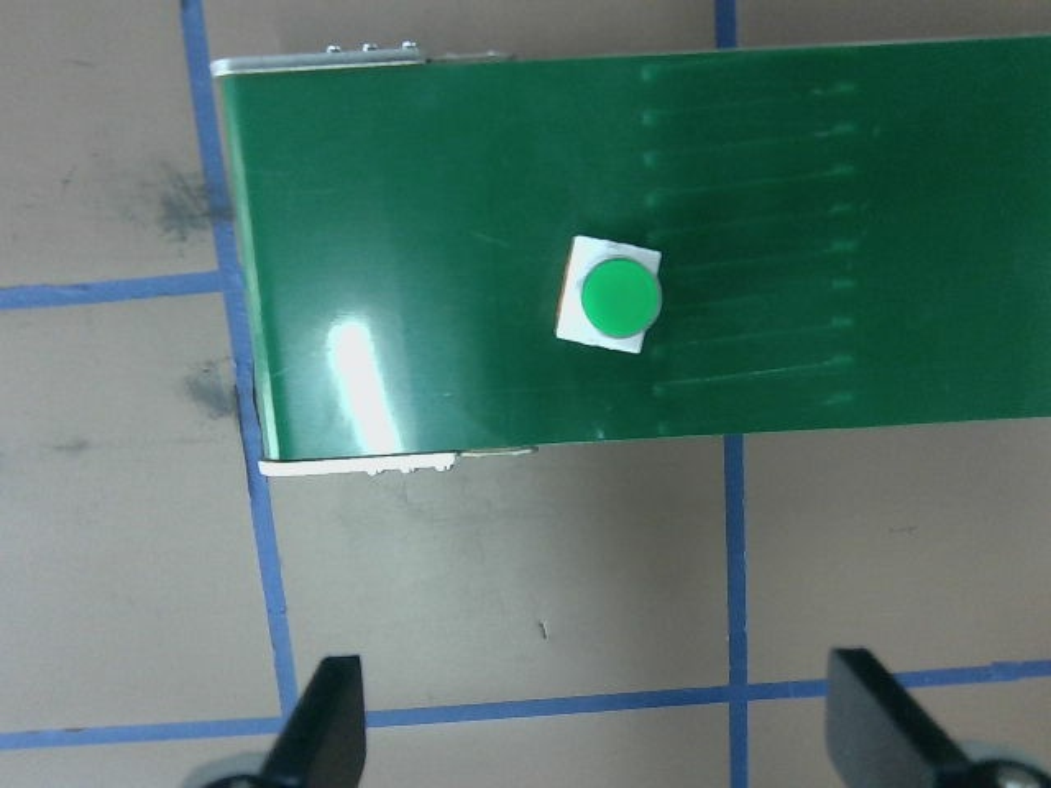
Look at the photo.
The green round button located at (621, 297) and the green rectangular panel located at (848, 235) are 98 mm apart.
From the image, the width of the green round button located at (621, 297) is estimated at 29 mm.
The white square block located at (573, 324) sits 304 mm from the camera.
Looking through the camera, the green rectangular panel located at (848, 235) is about 304 mm away.
